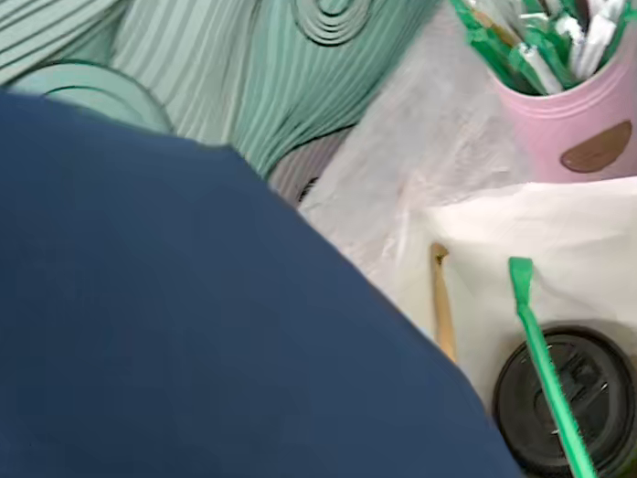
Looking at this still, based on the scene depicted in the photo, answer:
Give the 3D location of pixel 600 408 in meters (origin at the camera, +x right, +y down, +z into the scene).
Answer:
(0.151, 0.084, 0.300)

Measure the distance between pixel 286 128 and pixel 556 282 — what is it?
475mm

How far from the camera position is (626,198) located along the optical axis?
9.15 inches

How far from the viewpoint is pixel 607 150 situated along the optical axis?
43.6 cm

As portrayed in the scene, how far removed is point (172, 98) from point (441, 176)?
262 millimetres

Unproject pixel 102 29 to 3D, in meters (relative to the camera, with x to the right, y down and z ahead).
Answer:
(-0.166, -0.158, 0.598)

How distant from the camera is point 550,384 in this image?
0.283 metres

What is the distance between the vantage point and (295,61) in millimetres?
710

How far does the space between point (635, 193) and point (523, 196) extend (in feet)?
0.155

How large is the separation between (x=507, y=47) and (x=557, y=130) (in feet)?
0.230

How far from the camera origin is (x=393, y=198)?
0.641 meters

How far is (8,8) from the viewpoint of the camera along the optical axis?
21.92 inches

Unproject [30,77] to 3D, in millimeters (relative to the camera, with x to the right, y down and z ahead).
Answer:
(-215, -115, 583)

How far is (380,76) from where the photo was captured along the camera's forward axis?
78.6 cm

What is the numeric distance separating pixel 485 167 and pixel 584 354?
0.305 m

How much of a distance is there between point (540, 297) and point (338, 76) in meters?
0.484

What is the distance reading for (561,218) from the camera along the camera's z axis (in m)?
0.258

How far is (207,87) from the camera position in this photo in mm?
667
